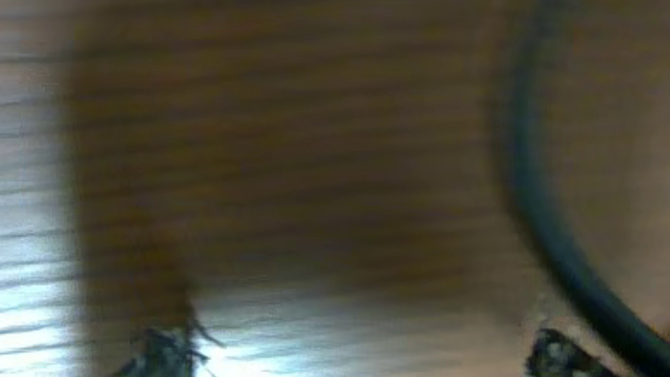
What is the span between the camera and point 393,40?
3.65 inches

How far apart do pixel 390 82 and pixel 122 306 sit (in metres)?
0.059

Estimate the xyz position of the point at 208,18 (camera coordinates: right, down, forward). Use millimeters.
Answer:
(-19, -26, 86)

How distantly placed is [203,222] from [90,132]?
22mm

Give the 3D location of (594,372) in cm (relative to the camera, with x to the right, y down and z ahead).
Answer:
(3.8, 2.7, 8.1)

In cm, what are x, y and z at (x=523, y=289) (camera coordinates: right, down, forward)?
(3.7, 2.0, 10.9)

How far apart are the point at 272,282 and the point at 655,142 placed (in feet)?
0.256

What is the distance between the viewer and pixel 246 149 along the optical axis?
9.2 cm

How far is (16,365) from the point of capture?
0.308 feet

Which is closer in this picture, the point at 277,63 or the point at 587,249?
the point at 277,63

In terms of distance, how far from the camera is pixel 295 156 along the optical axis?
0.094m

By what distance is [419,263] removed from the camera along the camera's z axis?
104 mm

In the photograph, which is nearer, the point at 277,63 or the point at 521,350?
the point at 277,63

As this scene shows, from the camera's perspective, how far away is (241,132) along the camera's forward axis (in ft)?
0.301

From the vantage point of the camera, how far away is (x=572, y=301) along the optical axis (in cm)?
11.2

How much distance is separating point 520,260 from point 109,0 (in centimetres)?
8.4

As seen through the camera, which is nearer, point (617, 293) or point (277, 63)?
point (277, 63)

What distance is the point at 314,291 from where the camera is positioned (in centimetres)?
10.1

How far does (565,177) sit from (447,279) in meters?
0.030

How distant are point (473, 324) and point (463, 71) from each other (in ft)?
0.160

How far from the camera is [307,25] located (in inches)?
3.52
